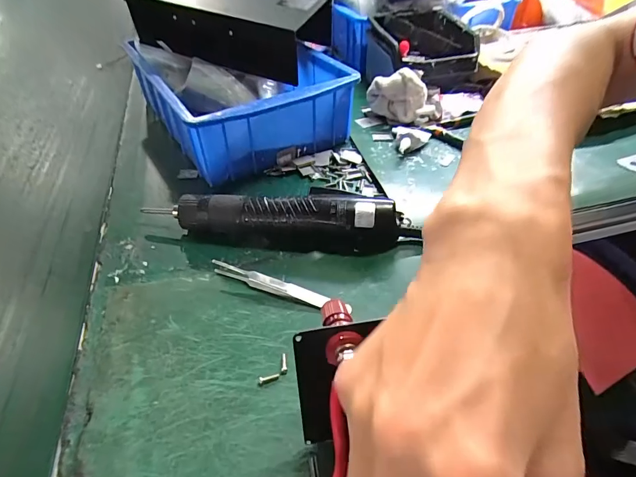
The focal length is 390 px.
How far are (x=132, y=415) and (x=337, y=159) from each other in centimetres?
32.0

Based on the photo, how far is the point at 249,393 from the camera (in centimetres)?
25.1

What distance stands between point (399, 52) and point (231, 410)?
1.411 feet

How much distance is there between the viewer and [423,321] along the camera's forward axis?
145 millimetres

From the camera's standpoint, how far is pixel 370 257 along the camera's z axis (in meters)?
0.336

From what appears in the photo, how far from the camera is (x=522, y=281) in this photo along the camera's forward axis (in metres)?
0.140

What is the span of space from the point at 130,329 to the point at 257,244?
12.4 cm

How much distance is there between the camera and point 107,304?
30.0 cm

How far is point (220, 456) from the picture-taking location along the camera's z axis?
0.223m

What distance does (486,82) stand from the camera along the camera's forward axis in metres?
0.519

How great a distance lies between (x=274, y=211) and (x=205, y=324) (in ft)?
0.366

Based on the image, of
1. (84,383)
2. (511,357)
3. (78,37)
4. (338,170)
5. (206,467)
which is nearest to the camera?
(511,357)

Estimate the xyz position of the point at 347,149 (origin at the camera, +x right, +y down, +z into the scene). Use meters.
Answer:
(0.035, -0.106, 0.460)

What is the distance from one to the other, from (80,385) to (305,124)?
0.312 metres

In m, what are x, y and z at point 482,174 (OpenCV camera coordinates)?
(0.080, -0.031, 0.191)

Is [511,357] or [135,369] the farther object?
[135,369]

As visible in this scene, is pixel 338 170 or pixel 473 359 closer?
pixel 473 359

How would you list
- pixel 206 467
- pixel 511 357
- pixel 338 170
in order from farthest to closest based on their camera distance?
pixel 338 170 → pixel 206 467 → pixel 511 357

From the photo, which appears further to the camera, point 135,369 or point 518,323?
point 135,369

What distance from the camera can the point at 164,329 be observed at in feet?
0.930

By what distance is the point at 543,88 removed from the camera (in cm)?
21.9

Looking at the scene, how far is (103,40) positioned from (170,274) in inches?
49.74

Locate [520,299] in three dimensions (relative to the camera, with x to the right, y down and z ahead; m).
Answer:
(0.070, 0.021, 0.136)
